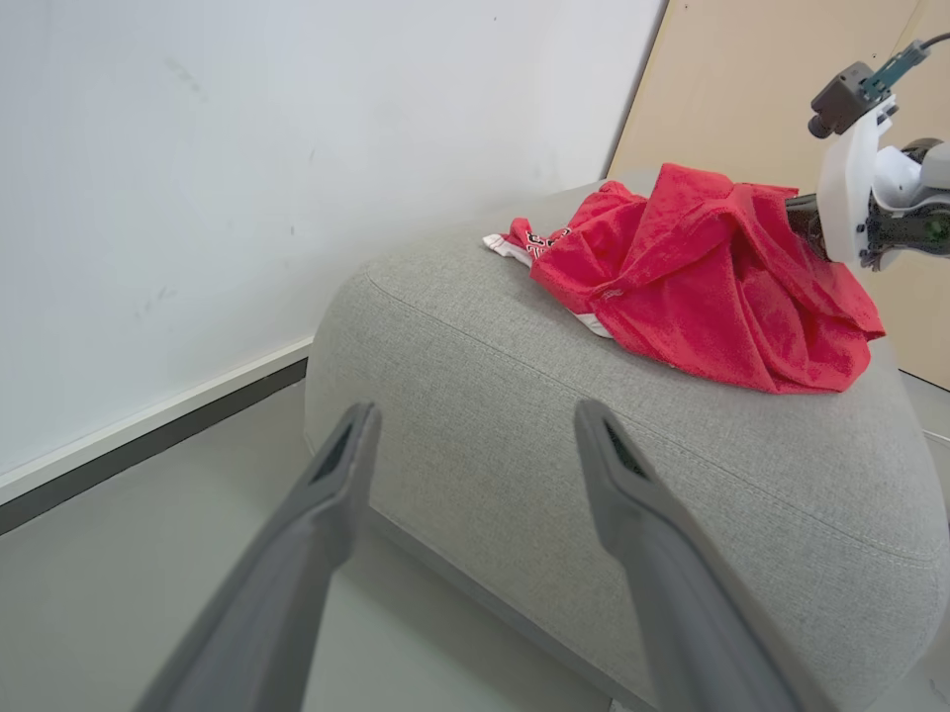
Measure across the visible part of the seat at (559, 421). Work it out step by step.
Physical size ≈ 52.0 cm
Edge pixels: (329, 305), (942, 615)
Apparent size = √((942 - 329)² + (615 - 305)²) = 687 px
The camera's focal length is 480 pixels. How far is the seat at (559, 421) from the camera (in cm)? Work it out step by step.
Depth = focal length × physical size / apparent size = 480 × 52.0 / 687 = 36.3 cm
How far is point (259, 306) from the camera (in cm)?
65.4
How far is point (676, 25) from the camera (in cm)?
130.6
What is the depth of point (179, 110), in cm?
45.1
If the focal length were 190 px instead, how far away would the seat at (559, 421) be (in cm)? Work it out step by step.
Depth = focal length × physical size / apparent size = 190 × 52.0 / 687 = 14.4 cm
